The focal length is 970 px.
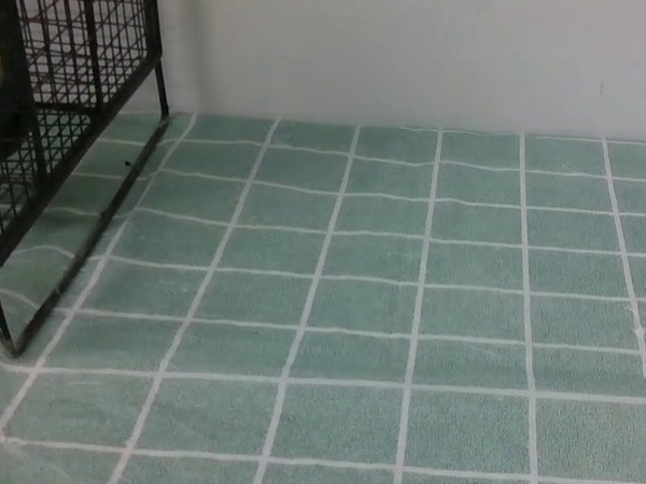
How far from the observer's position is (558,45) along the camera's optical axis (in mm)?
543

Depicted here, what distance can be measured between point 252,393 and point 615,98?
29.8 centimetres

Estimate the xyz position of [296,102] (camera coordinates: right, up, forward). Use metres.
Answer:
(-0.015, 0.082, 0.588)

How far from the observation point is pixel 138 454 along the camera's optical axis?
349 mm

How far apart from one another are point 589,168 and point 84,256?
0.889 ft

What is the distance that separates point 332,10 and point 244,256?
16.8 cm

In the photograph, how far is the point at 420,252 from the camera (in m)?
0.46

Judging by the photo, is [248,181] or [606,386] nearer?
[606,386]

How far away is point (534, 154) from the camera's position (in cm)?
55.1

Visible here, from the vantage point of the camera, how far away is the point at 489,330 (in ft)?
1.33

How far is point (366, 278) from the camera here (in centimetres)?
44.4

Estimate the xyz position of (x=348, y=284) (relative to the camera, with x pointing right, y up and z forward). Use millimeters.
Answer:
(11, -19, 441)

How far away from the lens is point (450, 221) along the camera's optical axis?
48.9 cm

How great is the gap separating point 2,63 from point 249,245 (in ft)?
0.42

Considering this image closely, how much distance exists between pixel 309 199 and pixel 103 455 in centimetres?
20.0

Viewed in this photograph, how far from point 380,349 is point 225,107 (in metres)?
0.25

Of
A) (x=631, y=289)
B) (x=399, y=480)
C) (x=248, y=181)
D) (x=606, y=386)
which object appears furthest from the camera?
(x=248, y=181)

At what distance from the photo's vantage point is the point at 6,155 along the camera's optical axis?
0.43 m

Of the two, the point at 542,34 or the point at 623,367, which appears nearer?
the point at 623,367

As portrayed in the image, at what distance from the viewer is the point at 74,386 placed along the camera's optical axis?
0.38 meters

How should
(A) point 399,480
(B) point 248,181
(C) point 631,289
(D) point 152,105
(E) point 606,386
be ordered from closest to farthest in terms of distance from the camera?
(A) point 399,480
(E) point 606,386
(C) point 631,289
(B) point 248,181
(D) point 152,105

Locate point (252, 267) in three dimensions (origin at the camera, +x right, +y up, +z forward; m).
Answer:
(-0.032, -0.012, 0.456)

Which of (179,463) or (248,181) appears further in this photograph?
(248,181)
